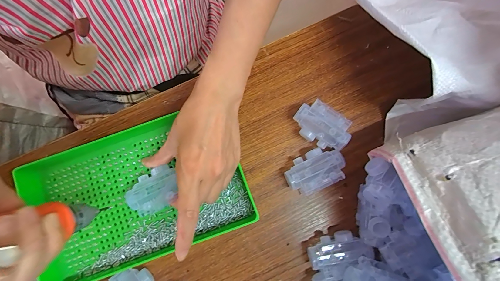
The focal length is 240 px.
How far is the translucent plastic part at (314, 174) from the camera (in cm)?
28.8
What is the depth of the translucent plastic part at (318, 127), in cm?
29.2
